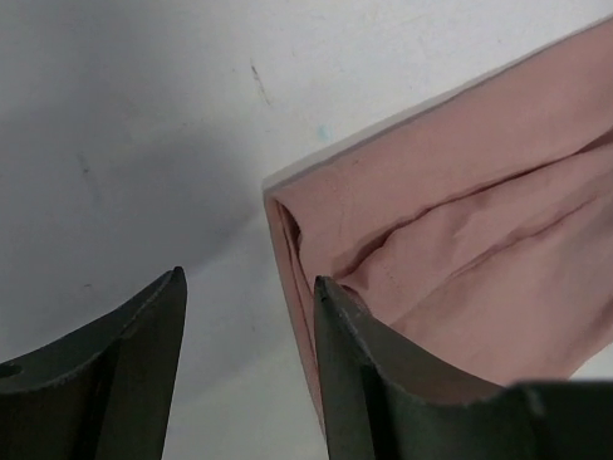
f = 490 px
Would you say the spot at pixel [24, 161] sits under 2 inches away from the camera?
No
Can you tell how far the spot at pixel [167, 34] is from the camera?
146 millimeters
